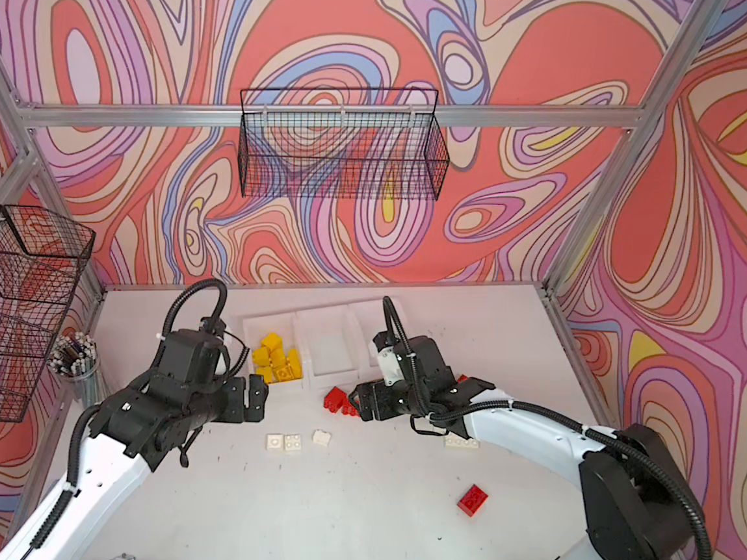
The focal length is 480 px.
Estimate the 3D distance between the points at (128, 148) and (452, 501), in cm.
95.9
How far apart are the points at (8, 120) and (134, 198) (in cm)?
27.2
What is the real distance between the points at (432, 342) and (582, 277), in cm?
68.8
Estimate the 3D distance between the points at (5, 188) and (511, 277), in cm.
119.9
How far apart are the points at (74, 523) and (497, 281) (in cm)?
117.4
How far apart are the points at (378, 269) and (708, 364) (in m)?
0.71
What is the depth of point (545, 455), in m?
0.54
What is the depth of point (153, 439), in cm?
48.9
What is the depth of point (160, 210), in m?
1.11
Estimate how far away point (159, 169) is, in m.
1.04
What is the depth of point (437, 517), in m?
0.86
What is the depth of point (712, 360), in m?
0.79
